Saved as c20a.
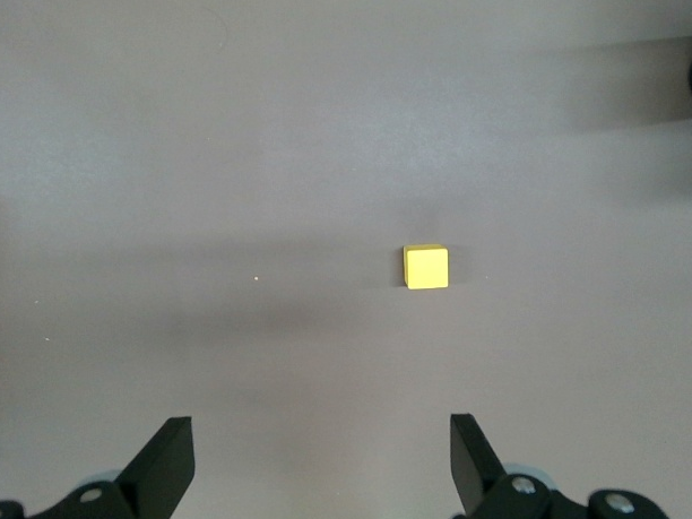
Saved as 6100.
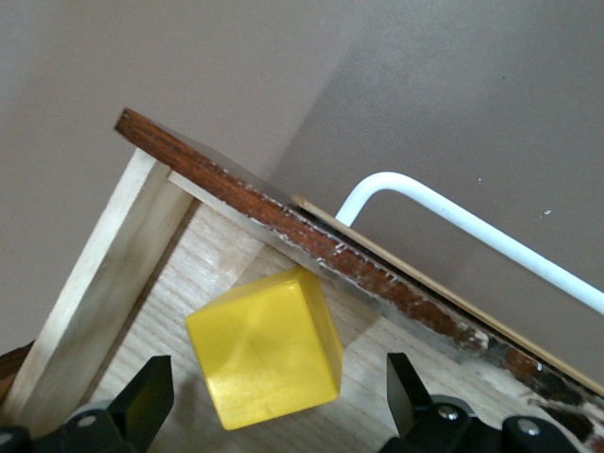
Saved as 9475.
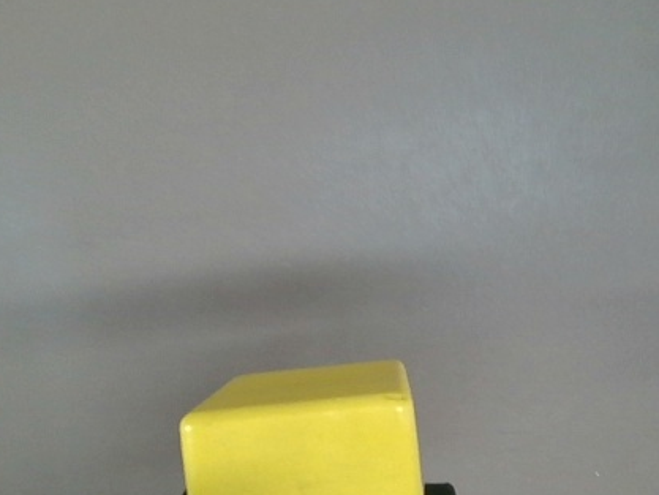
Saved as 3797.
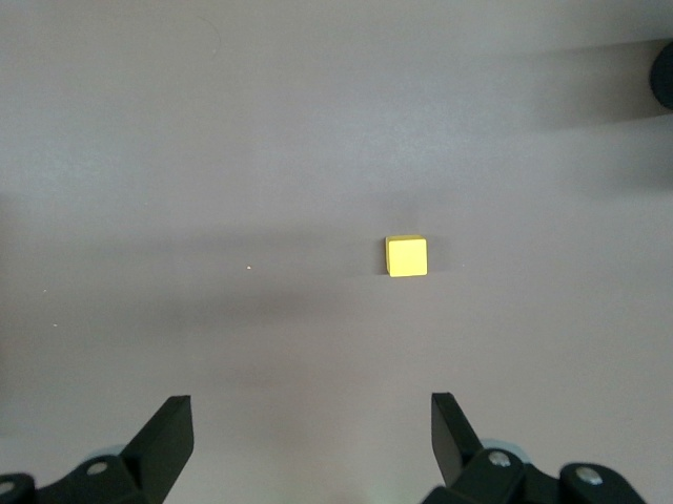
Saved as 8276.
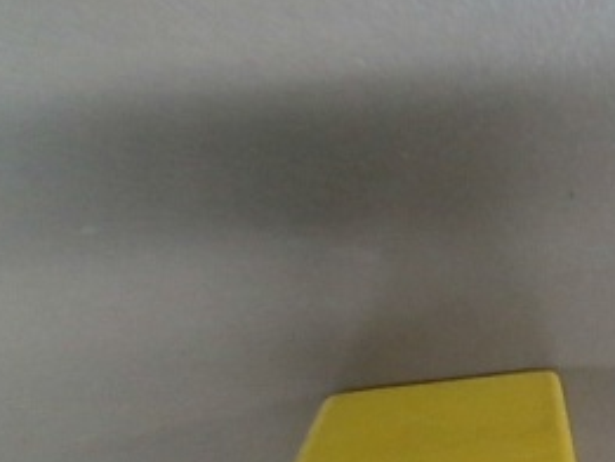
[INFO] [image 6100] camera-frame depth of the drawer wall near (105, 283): 0.156 metres
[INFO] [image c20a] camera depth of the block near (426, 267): 0.537 metres
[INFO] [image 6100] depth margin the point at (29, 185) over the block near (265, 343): 0.194 metres
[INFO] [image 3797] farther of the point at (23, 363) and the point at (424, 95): the point at (23, 363)
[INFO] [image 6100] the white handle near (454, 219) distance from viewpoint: 0.142 metres
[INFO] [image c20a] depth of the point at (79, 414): 0.637 metres
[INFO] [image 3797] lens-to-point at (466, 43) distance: 0.529 metres
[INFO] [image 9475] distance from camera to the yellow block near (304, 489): 0.127 metres
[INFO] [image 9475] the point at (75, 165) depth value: 0.370 metres
